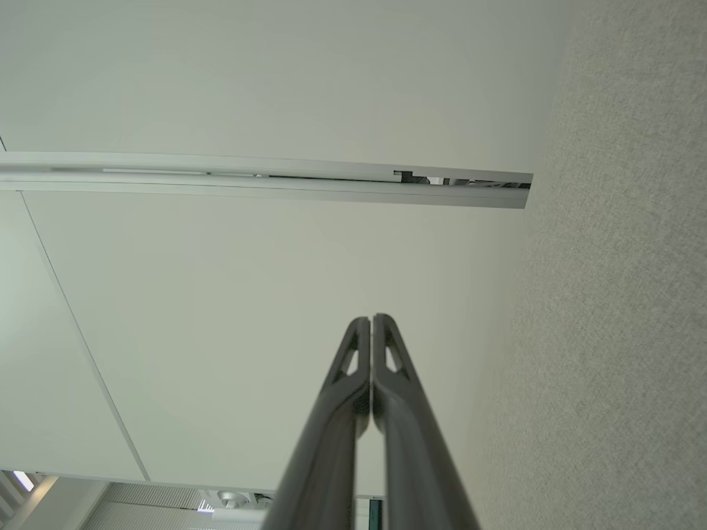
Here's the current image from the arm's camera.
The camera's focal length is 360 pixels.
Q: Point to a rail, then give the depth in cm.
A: 192,171, 73.5 cm
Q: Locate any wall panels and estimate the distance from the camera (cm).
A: 229,280, 80.6 cm
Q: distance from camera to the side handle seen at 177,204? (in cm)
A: not in this picture
